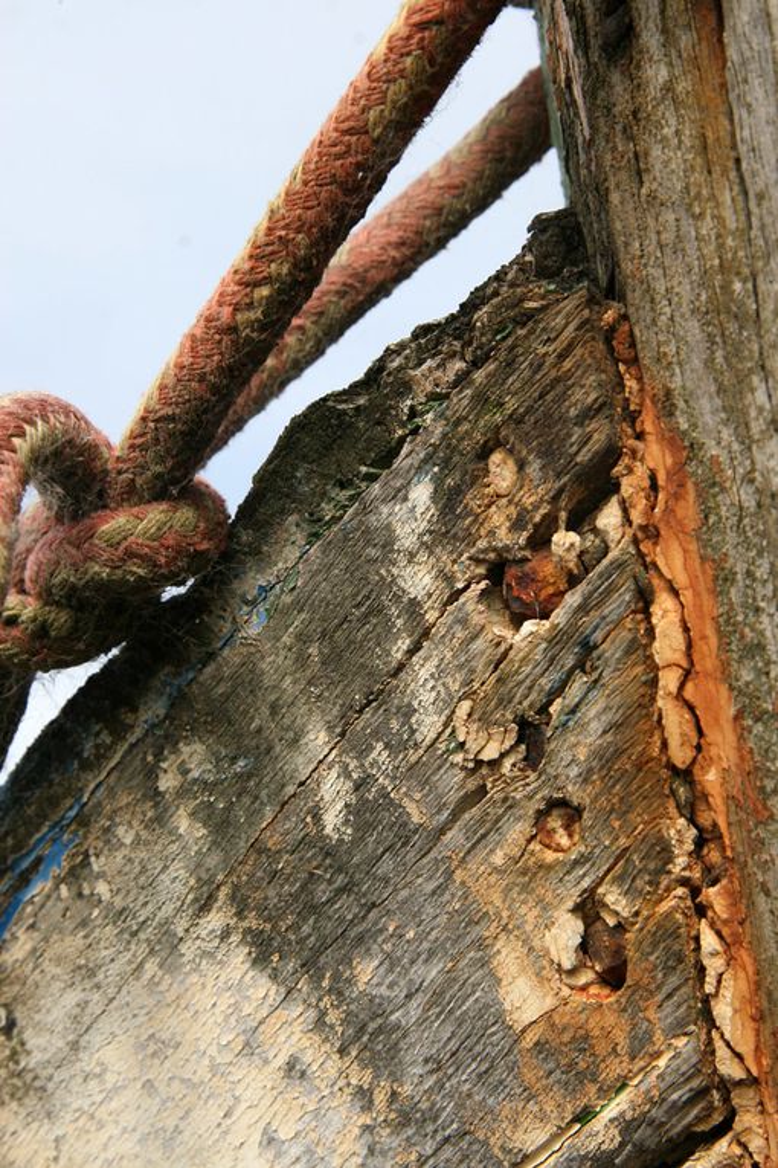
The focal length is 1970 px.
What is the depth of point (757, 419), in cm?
39.3
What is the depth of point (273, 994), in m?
0.442
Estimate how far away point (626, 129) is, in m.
0.414
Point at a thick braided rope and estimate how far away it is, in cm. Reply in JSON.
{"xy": [405, 240], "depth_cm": 58.6}
